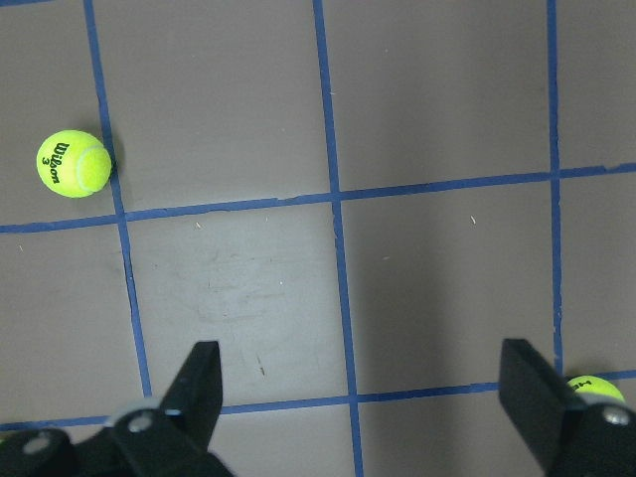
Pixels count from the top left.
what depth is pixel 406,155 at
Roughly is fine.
That's 20in.

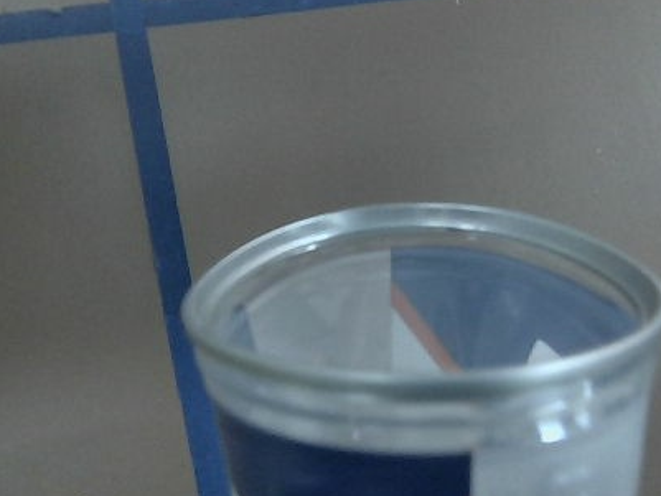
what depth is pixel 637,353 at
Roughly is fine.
That's 10in.

